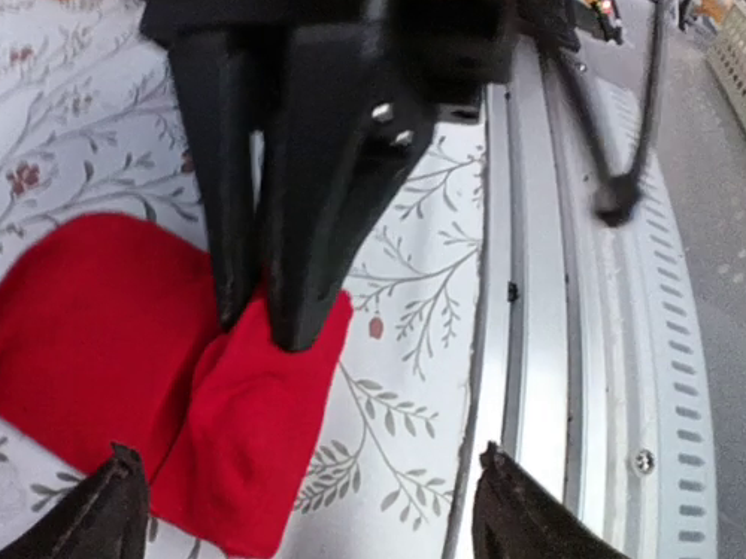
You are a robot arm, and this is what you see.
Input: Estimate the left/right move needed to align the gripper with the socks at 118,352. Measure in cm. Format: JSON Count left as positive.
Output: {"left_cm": 6}
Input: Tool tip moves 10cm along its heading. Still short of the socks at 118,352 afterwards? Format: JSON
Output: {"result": false}
